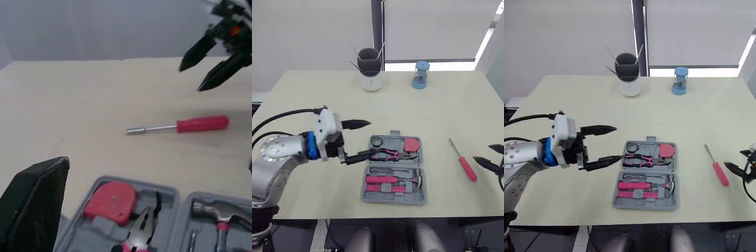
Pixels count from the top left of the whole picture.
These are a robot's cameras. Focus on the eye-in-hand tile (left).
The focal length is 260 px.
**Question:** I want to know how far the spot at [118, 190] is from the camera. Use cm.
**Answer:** 33.4cm from the camera.

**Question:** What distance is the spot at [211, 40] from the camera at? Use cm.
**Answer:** 38.8cm or so.

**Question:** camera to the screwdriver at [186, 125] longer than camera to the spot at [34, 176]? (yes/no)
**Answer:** Yes

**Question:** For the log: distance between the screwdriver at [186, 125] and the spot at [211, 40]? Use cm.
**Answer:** It comes to 13.5cm.

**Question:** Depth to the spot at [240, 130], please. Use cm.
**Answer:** It's roughly 41.1cm from the lens.

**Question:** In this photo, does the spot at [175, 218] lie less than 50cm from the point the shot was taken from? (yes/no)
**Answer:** Yes

